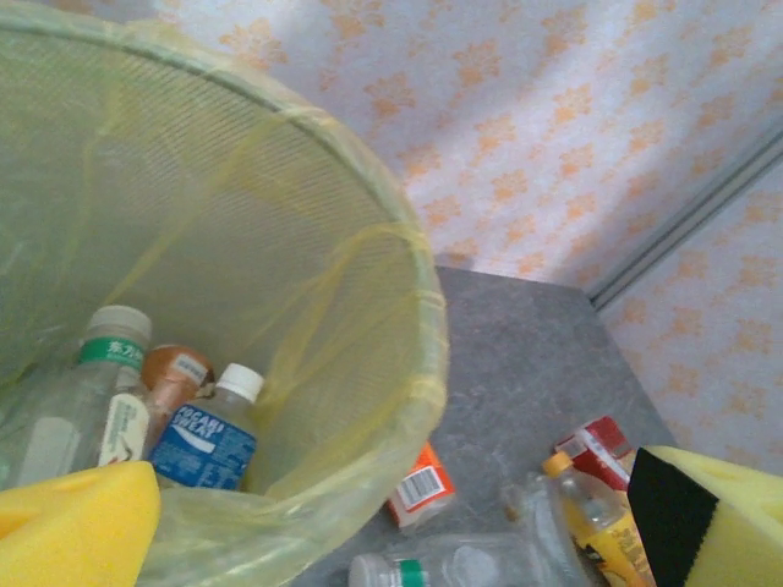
For the bin @ [175, 186], the stationary target, which direction must the barcode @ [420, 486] be moved horizontally in the image?
left
To bring the barcode to the Pocari Sweat bottle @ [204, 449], should the robot move it toward the left or the right side of the image?
left
In which vertical direction within the image would the gripper move toward the barcode?
down
